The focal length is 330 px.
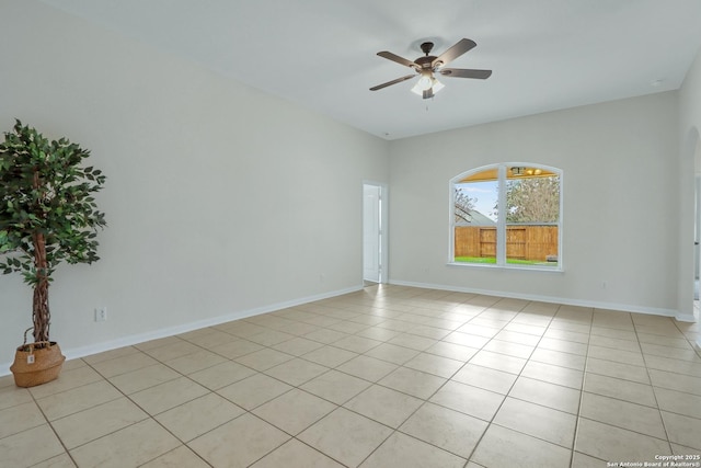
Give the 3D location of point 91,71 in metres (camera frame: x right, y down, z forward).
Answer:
(-2.40, -1.50, 3.06)

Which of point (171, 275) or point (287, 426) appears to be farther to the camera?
point (171, 275)

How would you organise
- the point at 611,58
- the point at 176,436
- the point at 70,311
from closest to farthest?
the point at 176,436 → the point at 70,311 → the point at 611,58

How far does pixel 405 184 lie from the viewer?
6.80 metres

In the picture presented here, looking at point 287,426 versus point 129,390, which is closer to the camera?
point 287,426

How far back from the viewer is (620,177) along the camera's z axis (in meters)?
4.72

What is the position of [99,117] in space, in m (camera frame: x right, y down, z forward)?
(-2.37, -1.09, 3.11)

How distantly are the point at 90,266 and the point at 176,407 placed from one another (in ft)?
5.71

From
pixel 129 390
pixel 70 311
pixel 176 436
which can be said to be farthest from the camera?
pixel 70 311

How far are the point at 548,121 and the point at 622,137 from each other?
1.01 meters

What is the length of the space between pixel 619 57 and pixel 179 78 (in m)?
4.81

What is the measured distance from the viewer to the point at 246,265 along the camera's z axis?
14.4ft

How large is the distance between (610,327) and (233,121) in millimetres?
5276

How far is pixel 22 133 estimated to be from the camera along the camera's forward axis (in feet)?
7.80

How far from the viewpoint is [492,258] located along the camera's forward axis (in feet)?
19.7

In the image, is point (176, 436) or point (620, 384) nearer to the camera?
point (176, 436)

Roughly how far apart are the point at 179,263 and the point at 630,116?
6.25m

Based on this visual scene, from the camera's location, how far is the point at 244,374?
2.71 metres

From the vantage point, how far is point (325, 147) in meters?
5.57

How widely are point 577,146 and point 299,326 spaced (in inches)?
191

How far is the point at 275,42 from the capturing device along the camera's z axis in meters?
3.30

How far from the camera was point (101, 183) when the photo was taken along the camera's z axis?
285 centimetres

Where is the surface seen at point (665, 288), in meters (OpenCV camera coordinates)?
(4.26, 0.74, 4.46)
